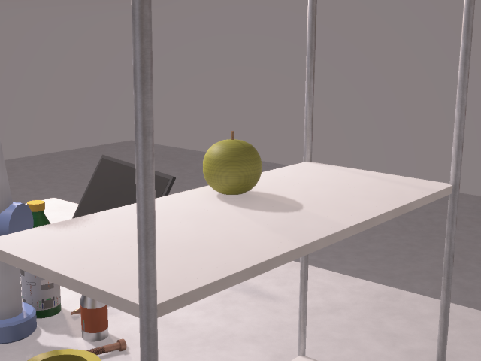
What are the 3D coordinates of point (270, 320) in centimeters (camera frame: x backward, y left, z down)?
(-119.2, -5.4, 24.6)

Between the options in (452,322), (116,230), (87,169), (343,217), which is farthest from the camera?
(87,169)

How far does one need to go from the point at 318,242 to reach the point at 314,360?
467mm

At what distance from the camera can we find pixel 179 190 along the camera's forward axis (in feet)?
16.856

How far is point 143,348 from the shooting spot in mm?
461

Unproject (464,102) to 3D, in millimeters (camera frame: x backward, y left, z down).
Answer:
(-811, -269, -93)

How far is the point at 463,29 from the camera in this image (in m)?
0.796

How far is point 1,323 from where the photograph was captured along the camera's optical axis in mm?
1088

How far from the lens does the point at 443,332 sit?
0.876 meters

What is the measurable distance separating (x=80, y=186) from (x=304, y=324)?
14.560ft

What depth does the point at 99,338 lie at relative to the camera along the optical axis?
110.5 centimetres

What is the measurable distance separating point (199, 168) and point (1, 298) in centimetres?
486.3

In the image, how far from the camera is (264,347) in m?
1.090

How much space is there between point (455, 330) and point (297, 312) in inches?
10.76

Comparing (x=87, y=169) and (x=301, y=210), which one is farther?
(x=87, y=169)

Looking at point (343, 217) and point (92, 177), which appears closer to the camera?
point (343, 217)

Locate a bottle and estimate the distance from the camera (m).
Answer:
(93, 320), 1.095 m

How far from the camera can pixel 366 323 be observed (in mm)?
1183
